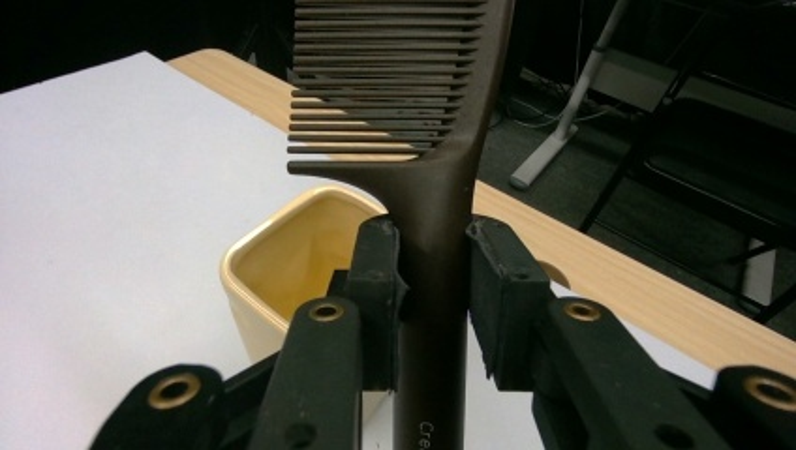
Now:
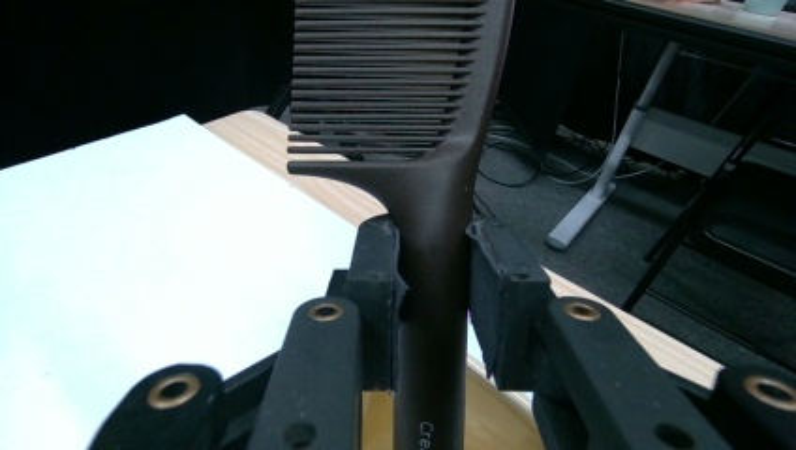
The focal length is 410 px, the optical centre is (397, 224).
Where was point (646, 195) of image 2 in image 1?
[606, 137]
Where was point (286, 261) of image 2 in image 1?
[249, 178]
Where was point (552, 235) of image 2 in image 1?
[515, 175]
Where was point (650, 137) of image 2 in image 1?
[608, 79]
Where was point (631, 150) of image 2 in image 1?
[591, 92]
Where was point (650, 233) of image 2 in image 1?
[607, 172]
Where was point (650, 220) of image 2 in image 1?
[608, 159]
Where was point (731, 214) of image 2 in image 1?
[667, 146]
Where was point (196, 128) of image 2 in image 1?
[159, 65]
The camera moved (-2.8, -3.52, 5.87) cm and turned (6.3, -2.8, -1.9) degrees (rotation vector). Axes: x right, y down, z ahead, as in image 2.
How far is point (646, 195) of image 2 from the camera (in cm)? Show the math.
Match in image 1: (606, 137)
Lens distortion: small
With the camera's turn undone = (606, 137) rotated by (-6.3, 2.8, 1.9) degrees = (630, 189)
Disparity in x = 630 - 646 = -16 px
Pixels from centre = 630 - 397 = 233 px
Depth = (focal length * move right - pixels from centre * move ahead) / disparity = (410 * (-2.8) - 233 * 5.87) / (-16) = (-1148 - 1367.71) / (-16) = -2515.71 / (-16) = 157.2 cm
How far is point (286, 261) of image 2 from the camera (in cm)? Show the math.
Match in image 1: (249, 178)
Lens distortion: small
With the camera's turn undone = (249, 178) rotated by (-6.3, 2.8, 1.9) degrees = (273, 219)
Disparity in y = 219 - 261 = -42 px
Pixels from centre = 219 - 224 = -5 px
Depth = (focal length * move down - pixels from centre * move ahead) / disparity = (410 * (-3.52) - (-5) * 5.87) / (-42) = (-1443.2 - (-29.35)) / (-42) = -1413.85 / (-42) = 33.7 cm
